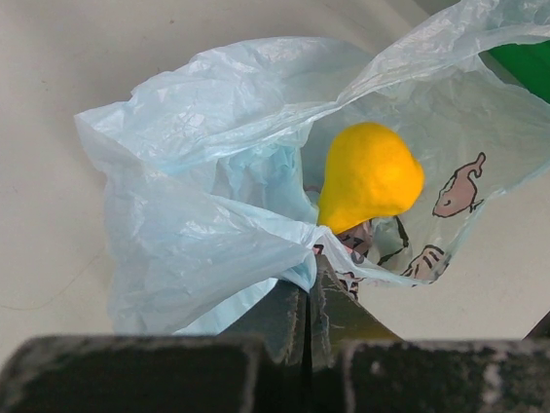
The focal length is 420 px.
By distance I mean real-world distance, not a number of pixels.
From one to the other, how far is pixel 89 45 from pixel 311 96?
12.58 inches

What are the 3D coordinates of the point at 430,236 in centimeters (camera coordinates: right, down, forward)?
(12.0, 2.3, 31.3)

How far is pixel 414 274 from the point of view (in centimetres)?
29.6

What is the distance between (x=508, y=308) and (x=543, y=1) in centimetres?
24.2

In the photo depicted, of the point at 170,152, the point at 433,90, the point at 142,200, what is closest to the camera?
the point at 142,200

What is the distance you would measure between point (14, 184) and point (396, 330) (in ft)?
1.271

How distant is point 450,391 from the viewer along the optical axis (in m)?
0.030

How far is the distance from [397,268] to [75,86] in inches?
14.59

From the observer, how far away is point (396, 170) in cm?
27.9

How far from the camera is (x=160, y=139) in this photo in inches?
8.33

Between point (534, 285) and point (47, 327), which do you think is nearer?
point (534, 285)

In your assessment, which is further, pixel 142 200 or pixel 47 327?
pixel 47 327

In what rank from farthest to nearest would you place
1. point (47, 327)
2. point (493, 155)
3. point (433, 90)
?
point (47, 327), point (433, 90), point (493, 155)

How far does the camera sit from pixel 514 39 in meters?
0.203

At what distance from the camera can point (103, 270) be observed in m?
0.395

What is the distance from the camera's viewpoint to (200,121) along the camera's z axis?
222 mm

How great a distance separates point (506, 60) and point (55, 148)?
44.8 cm

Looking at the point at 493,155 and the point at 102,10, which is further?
the point at 102,10

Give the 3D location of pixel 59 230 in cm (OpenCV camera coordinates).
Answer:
(-20.0, 2.2, 41.2)

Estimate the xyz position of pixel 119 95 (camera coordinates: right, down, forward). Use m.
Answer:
(-0.156, -0.112, 0.441)

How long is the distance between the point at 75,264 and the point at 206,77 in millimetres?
257

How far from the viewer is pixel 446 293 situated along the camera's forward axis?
1.141ft

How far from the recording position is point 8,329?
394 mm
